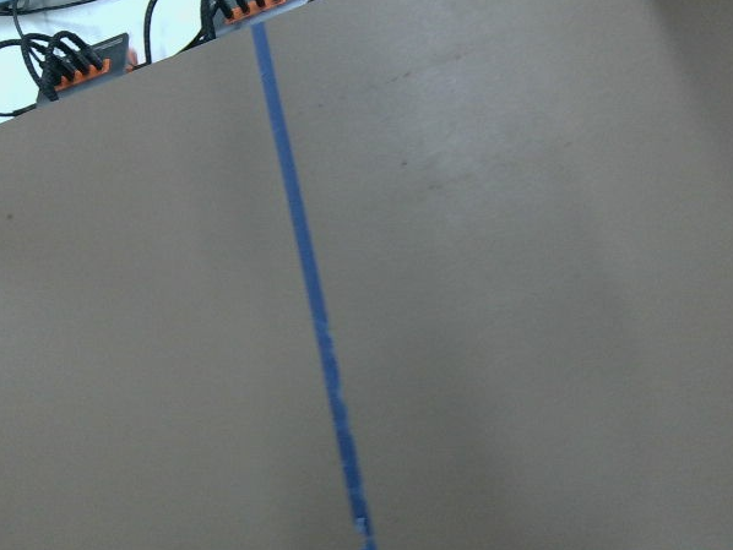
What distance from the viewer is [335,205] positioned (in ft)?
1.216

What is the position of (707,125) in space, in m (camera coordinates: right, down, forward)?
(0.201, -0.088, 0.332)

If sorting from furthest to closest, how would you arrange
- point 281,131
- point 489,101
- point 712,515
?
point 281,131, point 489,101, point 712,515

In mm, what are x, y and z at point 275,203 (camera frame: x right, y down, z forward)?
(-61, -48, 379)

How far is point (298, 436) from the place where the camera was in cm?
35.0

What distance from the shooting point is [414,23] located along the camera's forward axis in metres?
0.380

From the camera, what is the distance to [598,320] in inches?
12.86

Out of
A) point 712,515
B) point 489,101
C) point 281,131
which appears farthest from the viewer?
point 281,131

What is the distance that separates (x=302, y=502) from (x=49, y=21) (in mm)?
518

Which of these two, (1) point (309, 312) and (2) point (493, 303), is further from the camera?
(1) point (309, 312)

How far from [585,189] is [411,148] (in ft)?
0.362

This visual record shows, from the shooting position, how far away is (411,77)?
374 millimetres

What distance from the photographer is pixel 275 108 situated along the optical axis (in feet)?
1.284

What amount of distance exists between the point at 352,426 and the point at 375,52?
0.810ft

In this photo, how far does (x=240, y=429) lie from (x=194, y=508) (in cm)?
5.6

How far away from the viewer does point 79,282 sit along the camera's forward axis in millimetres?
398

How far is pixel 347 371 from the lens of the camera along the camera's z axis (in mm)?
351

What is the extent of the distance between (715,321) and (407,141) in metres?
0.209

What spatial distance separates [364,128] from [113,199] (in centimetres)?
18.7

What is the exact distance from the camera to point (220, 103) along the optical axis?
0.400m

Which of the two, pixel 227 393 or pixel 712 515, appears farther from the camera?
pixel 227 393

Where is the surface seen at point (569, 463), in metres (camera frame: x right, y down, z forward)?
(0.113, 0.105, 0.317)

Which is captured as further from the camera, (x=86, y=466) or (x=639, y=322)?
(x=86, y=466)
